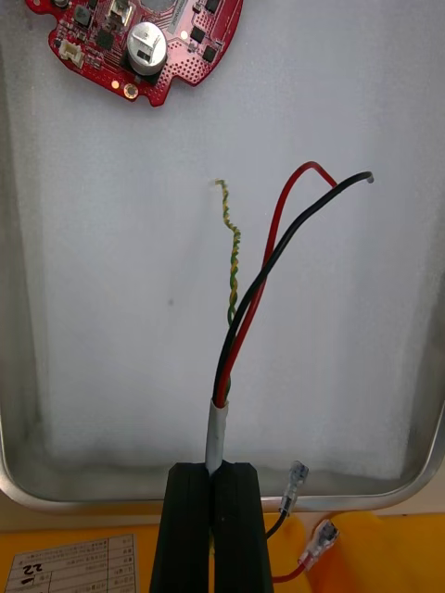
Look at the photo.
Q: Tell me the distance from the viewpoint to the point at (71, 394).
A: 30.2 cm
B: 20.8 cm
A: B
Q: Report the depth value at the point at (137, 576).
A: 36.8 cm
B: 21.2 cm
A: B
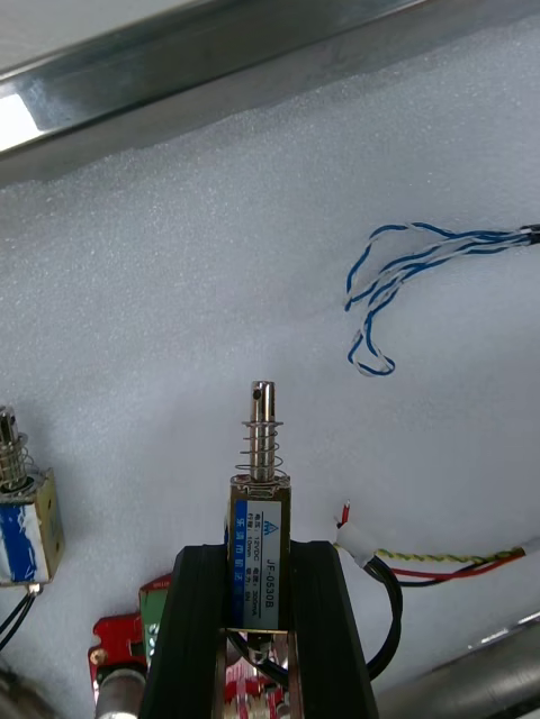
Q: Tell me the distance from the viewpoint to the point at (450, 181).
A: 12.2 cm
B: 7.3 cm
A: A
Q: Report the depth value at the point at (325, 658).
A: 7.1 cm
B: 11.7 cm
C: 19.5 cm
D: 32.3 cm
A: A
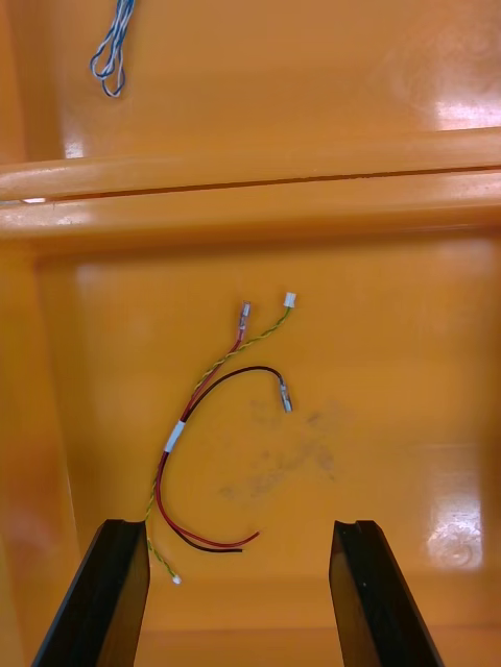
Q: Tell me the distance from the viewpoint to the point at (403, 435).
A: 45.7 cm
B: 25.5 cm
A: B
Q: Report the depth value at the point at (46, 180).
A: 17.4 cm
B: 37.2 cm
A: A
